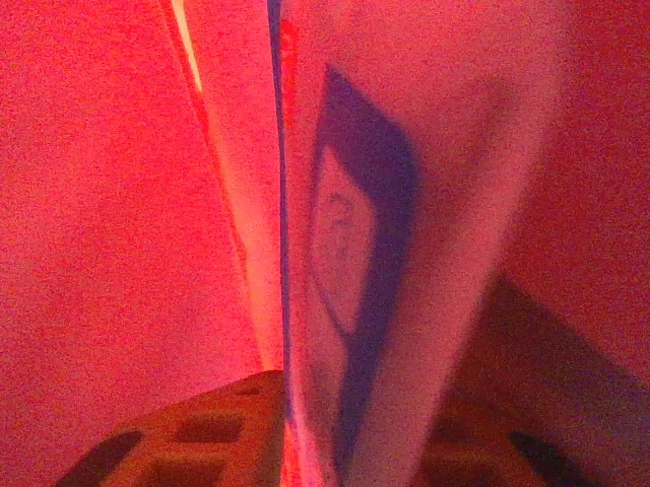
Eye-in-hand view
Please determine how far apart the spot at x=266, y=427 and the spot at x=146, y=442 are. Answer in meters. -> about 0.02 meters
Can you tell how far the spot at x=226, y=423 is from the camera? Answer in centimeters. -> about 7 centimeters
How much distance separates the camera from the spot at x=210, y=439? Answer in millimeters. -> about 72 millimeters
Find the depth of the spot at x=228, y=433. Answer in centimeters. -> about 7 centimeters
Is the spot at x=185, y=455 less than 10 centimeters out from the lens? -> yes
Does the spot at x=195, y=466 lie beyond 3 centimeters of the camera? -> yes
